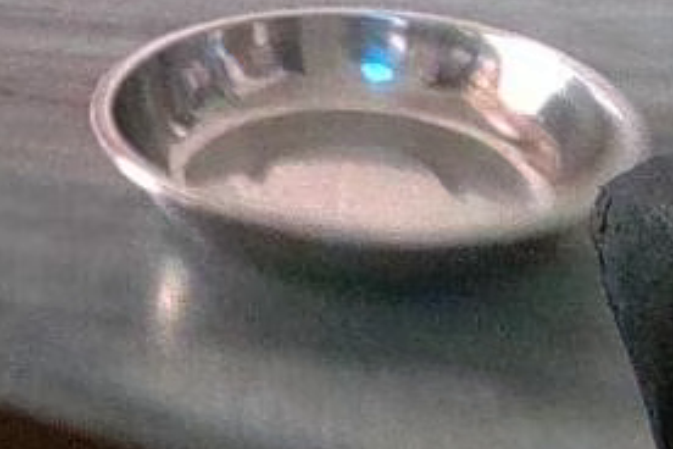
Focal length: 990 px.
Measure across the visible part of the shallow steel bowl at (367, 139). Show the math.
Actual size ≈ 12.7 cm
Endpoints: (98, 139), (644, 139)
Size in pixels = 644 - 98 = 546 px
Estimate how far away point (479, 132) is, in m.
0.272
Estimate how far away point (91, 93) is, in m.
0.301
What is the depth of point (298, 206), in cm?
24.5
